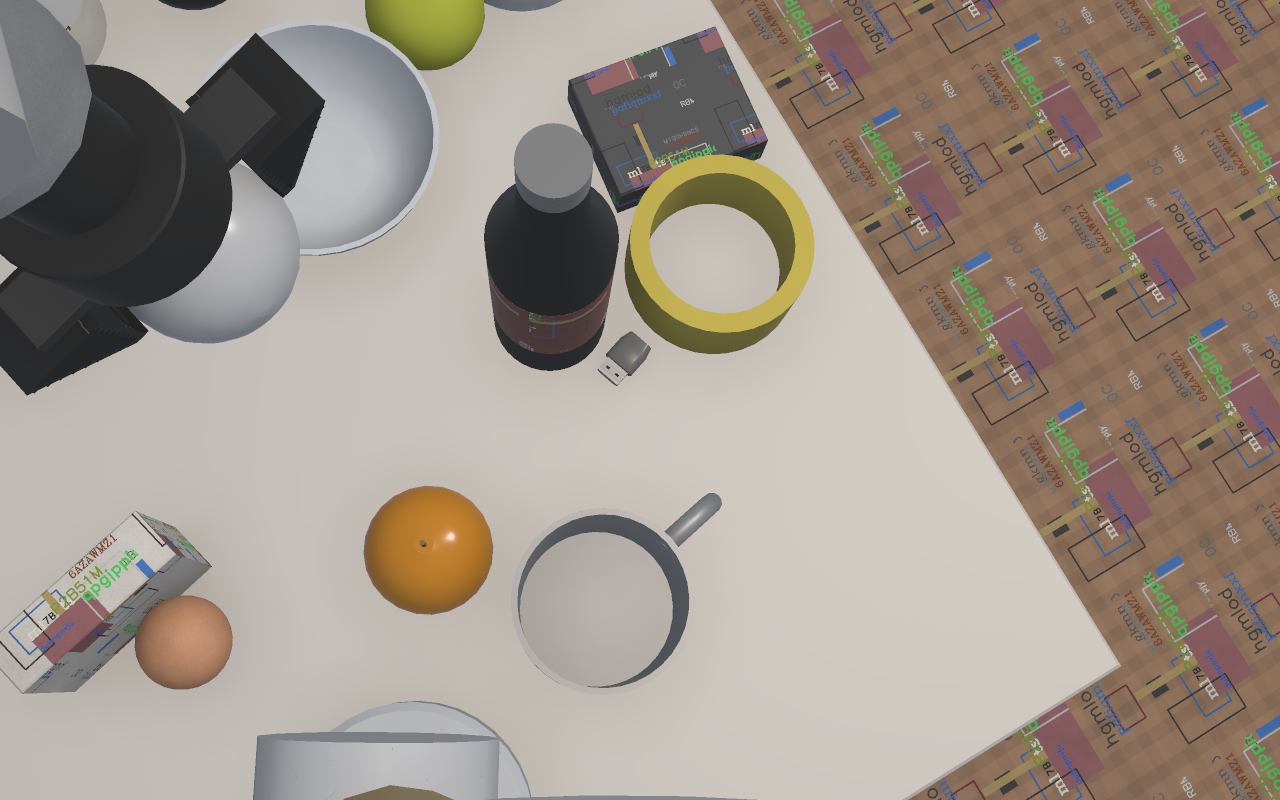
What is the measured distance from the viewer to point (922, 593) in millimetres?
727

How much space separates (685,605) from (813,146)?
1143mm

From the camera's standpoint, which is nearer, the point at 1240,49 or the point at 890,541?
the point at 890,541

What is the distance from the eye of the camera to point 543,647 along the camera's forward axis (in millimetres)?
704

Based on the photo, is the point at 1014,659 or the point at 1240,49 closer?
the point at 1014,659

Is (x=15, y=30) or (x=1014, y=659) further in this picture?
(x=1014, y=659)

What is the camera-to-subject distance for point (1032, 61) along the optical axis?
174.1 cm

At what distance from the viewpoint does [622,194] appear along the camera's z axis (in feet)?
2.39

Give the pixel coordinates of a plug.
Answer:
(624, 358)

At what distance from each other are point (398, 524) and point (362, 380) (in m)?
0.10

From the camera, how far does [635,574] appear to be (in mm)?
714

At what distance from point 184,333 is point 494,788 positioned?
20.6 cm

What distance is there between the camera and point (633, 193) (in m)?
0.73

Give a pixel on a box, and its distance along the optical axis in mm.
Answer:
(664,113), 740 mm

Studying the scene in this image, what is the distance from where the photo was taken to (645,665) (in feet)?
2.31

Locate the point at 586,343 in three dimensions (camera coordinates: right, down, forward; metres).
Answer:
(-0.028, -0.029, 0.704)

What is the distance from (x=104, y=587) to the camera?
2.056ft

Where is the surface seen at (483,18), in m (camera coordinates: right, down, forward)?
(-0.085, -0.207, 0.741)

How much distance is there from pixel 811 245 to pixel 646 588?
7.80 inches
